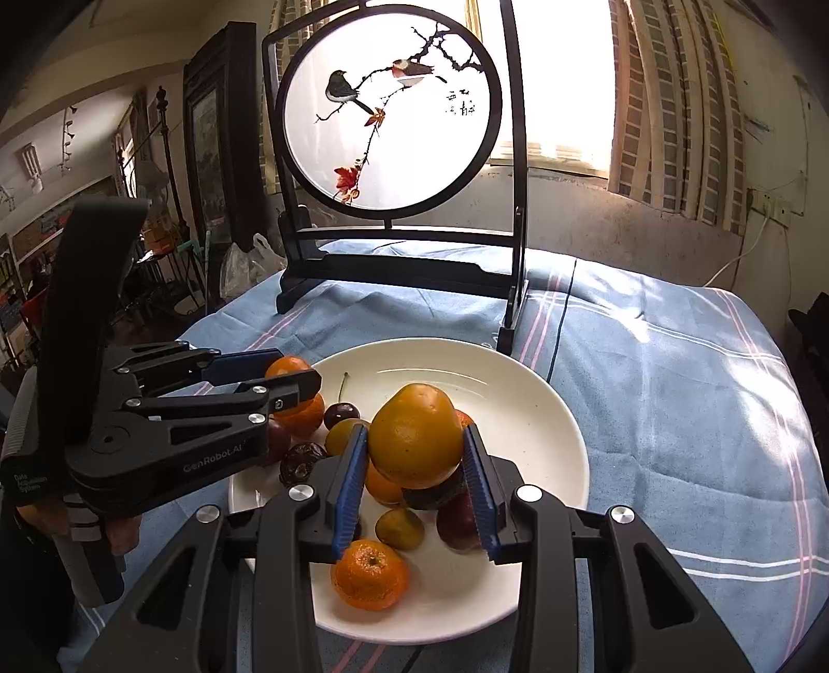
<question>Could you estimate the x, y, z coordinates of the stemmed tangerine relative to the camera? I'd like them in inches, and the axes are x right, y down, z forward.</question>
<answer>(-0.9, 4.5, 5.3)</answer>
